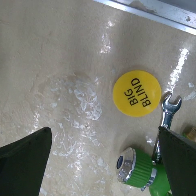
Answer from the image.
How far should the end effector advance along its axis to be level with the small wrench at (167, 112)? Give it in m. Around 0.037 m to go.
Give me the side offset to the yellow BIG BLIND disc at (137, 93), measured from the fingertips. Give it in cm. About 3.3 cm to the right.
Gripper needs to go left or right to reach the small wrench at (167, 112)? Pretty sure it's right.
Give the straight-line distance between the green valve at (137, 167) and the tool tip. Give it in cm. Looks like 6.1 cm.
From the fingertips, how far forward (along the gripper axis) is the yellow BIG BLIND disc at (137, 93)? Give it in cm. 4.7 cm from the fingertips.
